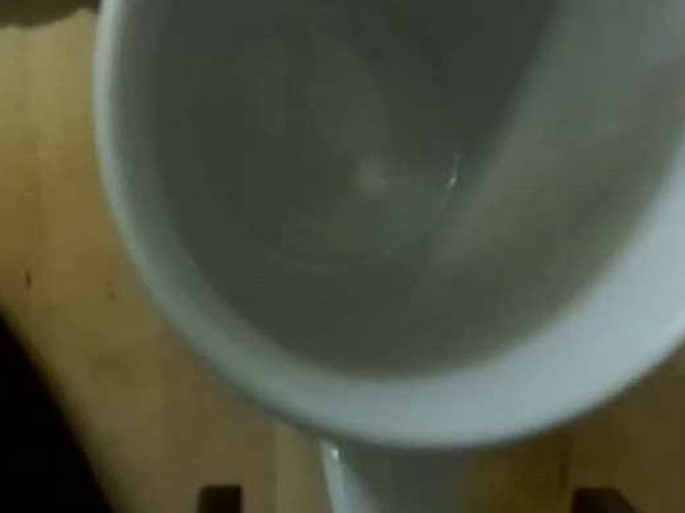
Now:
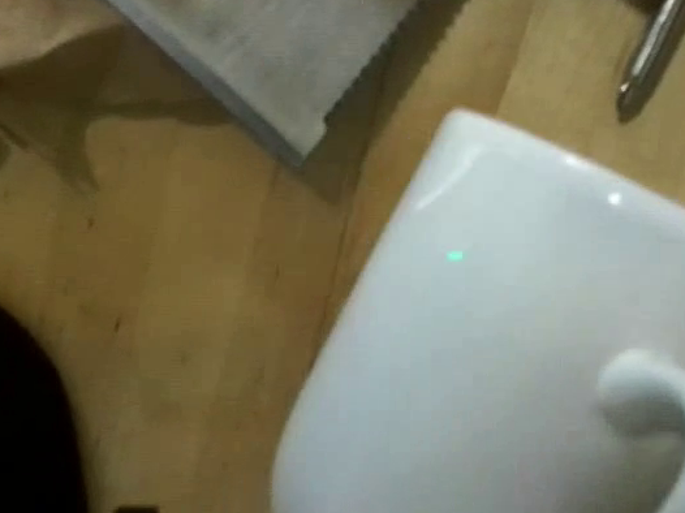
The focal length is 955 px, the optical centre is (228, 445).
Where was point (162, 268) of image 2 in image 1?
[55, 195]
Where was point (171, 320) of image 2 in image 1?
[84, 253]
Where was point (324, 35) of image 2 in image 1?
out of view
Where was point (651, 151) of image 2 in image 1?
out of view
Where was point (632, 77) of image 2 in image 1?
out of view
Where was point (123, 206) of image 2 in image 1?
out of view
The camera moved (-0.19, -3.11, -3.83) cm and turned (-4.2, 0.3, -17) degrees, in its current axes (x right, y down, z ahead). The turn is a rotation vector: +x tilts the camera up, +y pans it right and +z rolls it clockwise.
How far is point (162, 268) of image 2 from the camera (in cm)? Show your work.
Match in image 1: (55, 195)
Lens distortion: small
With the camera's turn undone = (55, 195) rotated by (4.2, -0.3, 17) degrees = (139, 78)
Shift in y = 78 - 268 = -190 px
Pixels from centre = 78 - 445 = -367 px
Depth = (focal length × move down - pixels from centre × move ahead) / shift = (955 × (-3.11) - (-367) × (-3.83)) / (-190) = (-2970.05 - 1405.61) / (-190) = -4375.66 / (-190) = 23.0 cm
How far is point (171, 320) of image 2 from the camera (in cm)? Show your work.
Match in image 1: (84, 253)
Lens distortion: small
With the camera's turn undone = (84, 253) rotated by (4.2, -0.3, 17) degrees = (150, 144)
Shift in y = 144 - 320 = -176 px
Pixels from centre = 144 - 445 = -301 px
Depth = (focal length × move down - pixels from centre × move ahead) / shift = (955 × (-3.11) - (-301) × (-3.83)) / (-176) = (-2970.05 - 1152.83) / (-176) = -4122.88 / (-176) = 23.4 cm
